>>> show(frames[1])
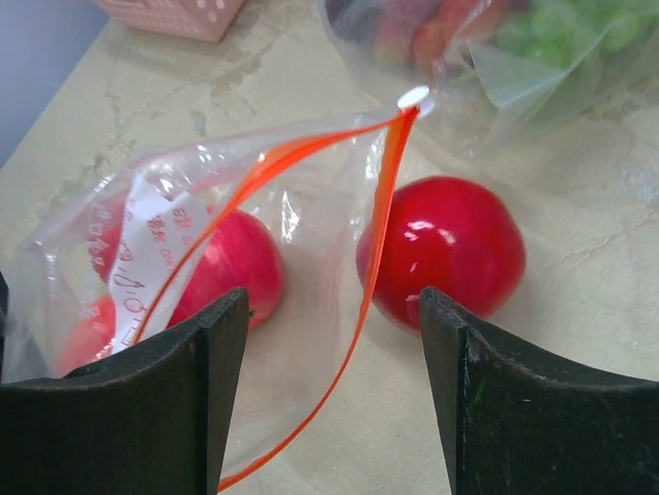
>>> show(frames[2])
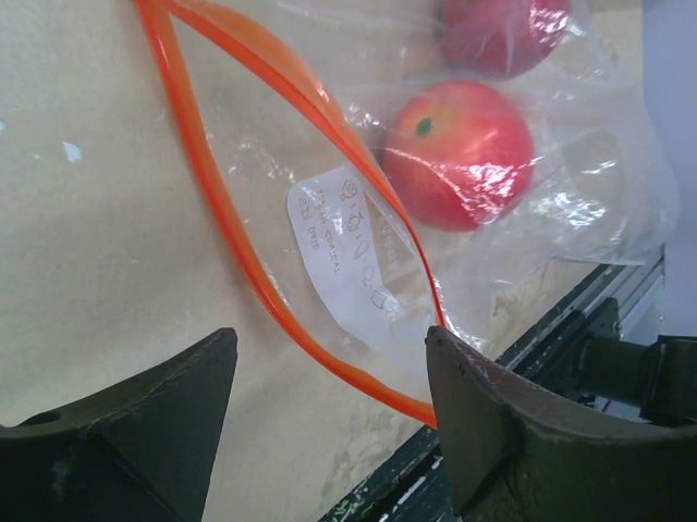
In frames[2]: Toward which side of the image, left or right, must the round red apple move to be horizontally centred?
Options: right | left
left

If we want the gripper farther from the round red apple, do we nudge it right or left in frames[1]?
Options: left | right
left

